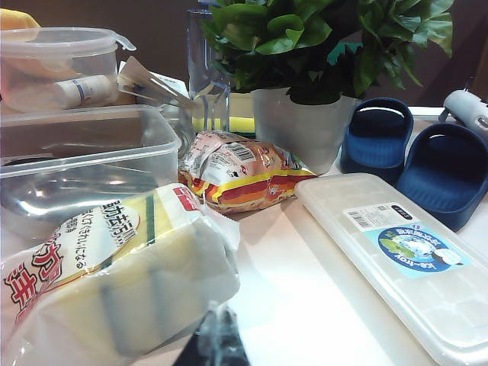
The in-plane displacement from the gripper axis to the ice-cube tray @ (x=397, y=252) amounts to 14.1 centimeters to the right and 9.6 centimeters down.
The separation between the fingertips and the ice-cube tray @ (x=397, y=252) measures 24.1 centimeters.
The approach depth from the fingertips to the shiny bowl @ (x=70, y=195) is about 20.1 centimeters.
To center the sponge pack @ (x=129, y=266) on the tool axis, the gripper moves 6.3 centimeters to the left and 4.7 centimeters down.
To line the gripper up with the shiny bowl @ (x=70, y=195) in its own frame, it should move 15.1 centimeters to the left and 5.5 centimeters down.
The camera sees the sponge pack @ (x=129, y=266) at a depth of 21.1 centimeters.
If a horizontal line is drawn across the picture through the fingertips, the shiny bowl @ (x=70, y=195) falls above it.
